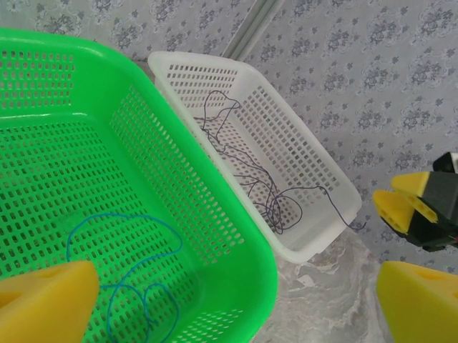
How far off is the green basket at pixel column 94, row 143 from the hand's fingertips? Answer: That's about 342 millimetres.
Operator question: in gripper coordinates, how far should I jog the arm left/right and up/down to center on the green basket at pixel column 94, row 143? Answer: You'd move 188 millimetres to the left and 54 millimetres down.
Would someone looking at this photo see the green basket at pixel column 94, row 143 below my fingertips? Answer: No.
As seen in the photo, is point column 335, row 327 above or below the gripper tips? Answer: In the photo, point column 335, row 327 is below the gripper tips.
